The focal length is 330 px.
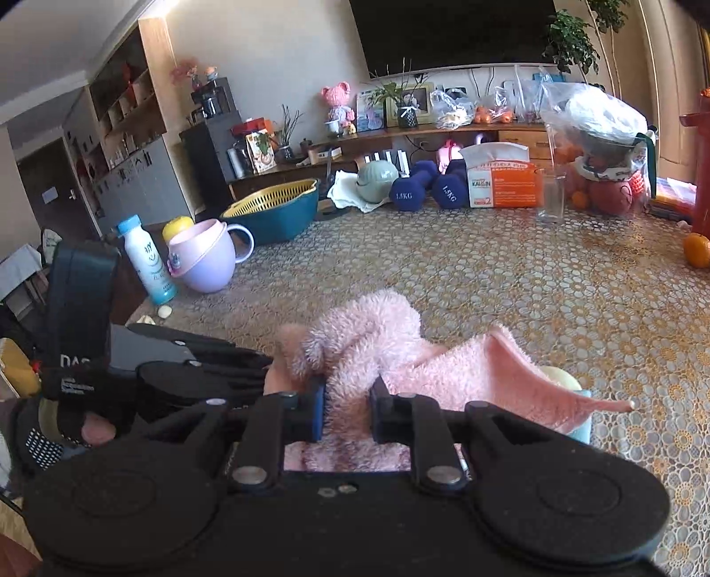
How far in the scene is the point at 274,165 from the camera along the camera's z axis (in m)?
2.37

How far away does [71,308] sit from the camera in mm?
103

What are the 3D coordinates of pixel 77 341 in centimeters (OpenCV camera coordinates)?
(-11.9, 1.8, 10.9)

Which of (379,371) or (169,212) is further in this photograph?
(169,212)

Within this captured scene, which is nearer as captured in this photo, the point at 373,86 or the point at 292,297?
the point at 292,297

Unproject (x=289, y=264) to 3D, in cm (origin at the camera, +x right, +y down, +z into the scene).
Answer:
(-9.1, -5.8, 50.7)

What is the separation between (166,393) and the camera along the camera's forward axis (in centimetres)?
12.9

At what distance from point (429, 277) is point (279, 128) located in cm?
244.3

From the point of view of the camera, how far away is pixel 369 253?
1.570ft

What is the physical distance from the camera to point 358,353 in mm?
129

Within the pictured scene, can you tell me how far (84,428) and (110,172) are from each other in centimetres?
475.3

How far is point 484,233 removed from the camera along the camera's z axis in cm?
45.1

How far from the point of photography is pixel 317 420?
0.09 meters

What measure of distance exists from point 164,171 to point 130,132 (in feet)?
3.18

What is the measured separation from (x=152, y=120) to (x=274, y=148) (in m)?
1.59

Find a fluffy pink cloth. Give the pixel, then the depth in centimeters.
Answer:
[355, 337], 13.7 centimeters

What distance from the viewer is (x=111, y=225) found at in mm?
4032

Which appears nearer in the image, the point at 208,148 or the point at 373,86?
the point at 373,86
